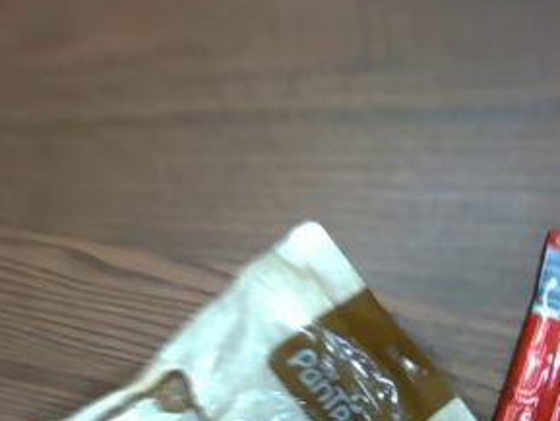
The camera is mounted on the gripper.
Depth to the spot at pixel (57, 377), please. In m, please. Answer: ~0.334 meters
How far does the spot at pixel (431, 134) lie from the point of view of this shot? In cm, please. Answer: ~32.8 centimeters
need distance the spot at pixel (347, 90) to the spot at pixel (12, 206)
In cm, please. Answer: ~19.9 centimeters
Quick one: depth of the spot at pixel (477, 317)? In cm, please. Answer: ~30.7 centimeters
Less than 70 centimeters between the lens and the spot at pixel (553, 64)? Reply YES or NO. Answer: YES
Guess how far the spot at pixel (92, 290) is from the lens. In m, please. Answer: ~0.340 meters
